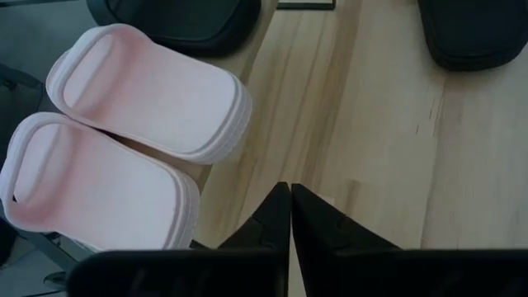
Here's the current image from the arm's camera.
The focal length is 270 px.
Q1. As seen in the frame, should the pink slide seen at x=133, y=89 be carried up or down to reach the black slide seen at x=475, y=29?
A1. up

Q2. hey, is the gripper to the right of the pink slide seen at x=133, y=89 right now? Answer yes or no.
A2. yes

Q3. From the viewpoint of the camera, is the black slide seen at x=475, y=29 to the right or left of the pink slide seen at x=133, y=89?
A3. right

